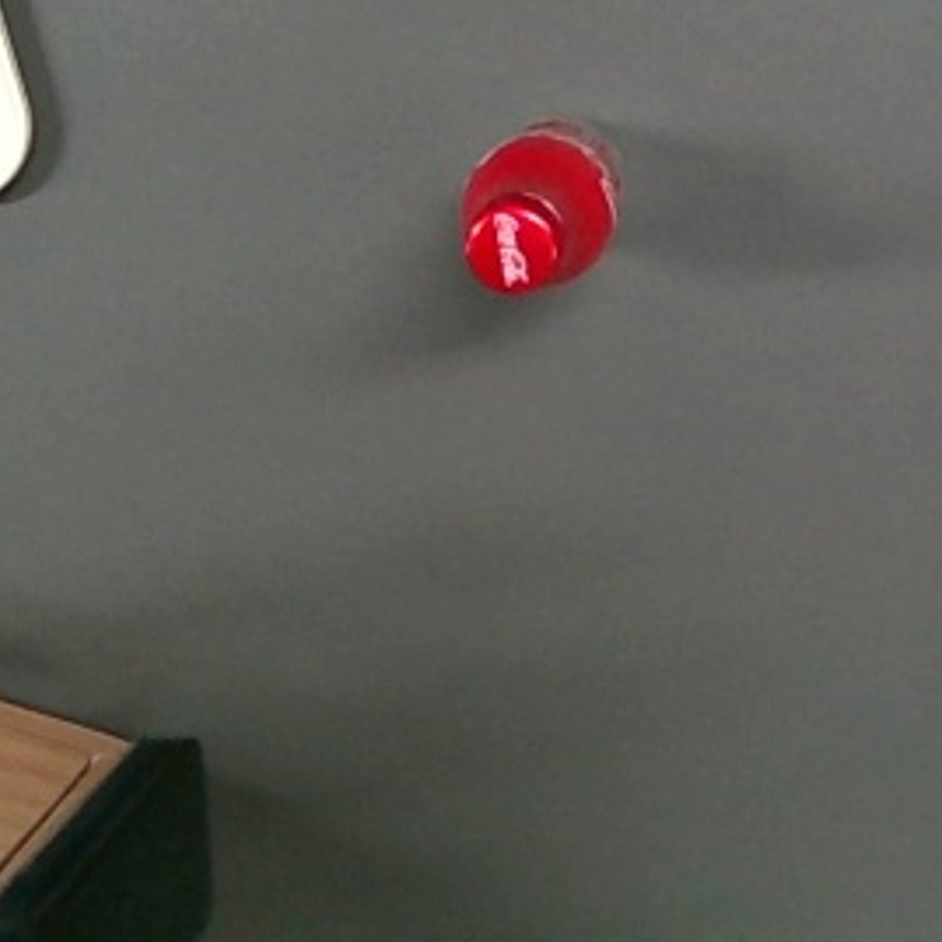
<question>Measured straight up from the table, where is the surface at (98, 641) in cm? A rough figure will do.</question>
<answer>0cm</answer>
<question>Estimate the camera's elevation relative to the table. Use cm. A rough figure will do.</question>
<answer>58cm</answer>
